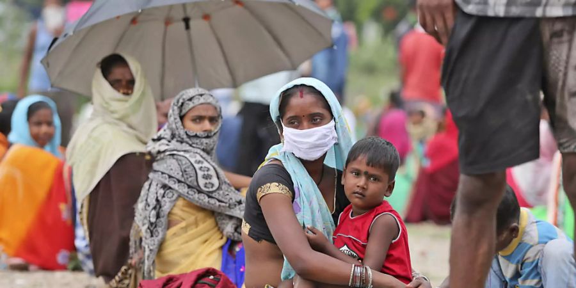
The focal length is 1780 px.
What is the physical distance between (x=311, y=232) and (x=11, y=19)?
4000cm

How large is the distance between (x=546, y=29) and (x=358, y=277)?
1653mm

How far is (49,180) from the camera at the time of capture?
13539mm

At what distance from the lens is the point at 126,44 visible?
11.6m

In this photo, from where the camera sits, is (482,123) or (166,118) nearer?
(482,123)

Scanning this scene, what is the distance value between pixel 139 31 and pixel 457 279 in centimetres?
593

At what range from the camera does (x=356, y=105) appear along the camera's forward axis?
35.0m

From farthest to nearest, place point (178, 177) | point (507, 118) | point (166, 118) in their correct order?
point (166, 118)
point (178, 177)
point (507, 118)

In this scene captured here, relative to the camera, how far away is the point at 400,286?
7004 mm

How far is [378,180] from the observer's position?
725 centimetres

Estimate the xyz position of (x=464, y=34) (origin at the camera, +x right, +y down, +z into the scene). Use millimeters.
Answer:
(564, -349, 5687)

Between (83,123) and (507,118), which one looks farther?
(83,123)

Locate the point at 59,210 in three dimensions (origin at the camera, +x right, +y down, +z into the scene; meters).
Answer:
(-1.74, 0.50, 13.51)

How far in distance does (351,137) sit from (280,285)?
2.79 ft

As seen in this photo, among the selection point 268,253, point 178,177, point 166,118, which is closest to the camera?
point 268,253

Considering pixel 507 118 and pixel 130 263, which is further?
pixel 130 263

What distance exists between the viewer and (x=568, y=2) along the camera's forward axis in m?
5.43

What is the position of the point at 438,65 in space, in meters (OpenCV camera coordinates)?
(2.02, -1.06, 23.97)

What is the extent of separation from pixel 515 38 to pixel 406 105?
1939 cm

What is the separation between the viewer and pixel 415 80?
79.8 feet

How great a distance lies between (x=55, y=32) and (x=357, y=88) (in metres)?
24.7

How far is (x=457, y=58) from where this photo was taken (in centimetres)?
576

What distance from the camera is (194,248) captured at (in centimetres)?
977
